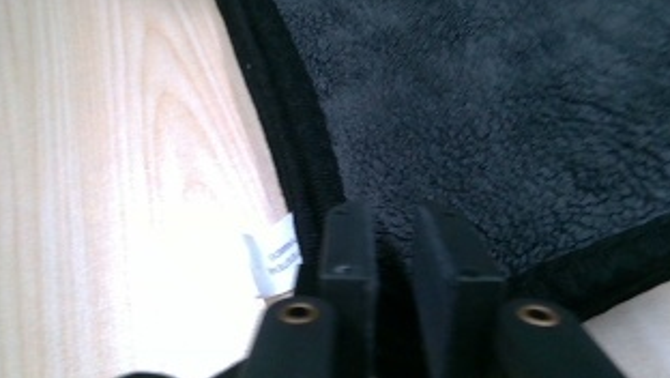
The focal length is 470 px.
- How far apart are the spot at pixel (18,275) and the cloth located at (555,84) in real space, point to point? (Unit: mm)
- 177mm
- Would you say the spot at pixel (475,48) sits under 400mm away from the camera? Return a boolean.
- true
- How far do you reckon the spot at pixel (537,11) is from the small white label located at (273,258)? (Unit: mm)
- 134mm
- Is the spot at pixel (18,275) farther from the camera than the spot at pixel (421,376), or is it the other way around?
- the spot at pixel (18,275)
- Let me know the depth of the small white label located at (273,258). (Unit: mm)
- 133mm
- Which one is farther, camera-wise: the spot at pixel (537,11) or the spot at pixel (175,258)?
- the spot at pixel (537,11)
